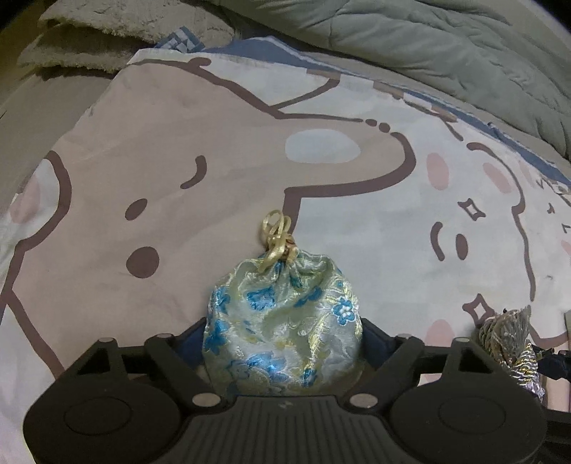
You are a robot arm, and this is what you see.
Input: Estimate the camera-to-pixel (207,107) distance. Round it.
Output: It's about 23cm away.
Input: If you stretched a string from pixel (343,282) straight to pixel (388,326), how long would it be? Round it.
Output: About 5cm apart.
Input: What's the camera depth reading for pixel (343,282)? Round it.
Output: The depth is 13cm.
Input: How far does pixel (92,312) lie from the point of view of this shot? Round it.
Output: 14cm or so.
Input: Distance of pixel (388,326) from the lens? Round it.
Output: It's about 16cm away.
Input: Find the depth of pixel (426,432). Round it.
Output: Pixel (426,432) sits about 4cm away.
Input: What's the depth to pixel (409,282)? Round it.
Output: Somewhere near 17cm.
